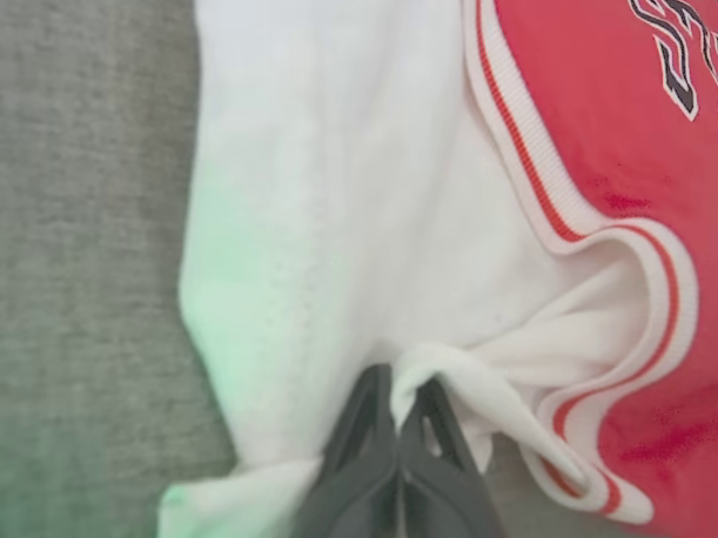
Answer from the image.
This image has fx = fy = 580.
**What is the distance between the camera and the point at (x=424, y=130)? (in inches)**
roughly 4 in

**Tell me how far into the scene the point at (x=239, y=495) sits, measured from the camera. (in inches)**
roughly 3 in

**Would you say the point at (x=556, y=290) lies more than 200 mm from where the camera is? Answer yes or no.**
no

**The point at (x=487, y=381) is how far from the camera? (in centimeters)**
roughly 9 cm

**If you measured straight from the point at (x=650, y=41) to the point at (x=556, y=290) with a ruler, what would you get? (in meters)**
roughly 0.10 m

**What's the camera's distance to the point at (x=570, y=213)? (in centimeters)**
roughly 12 cm

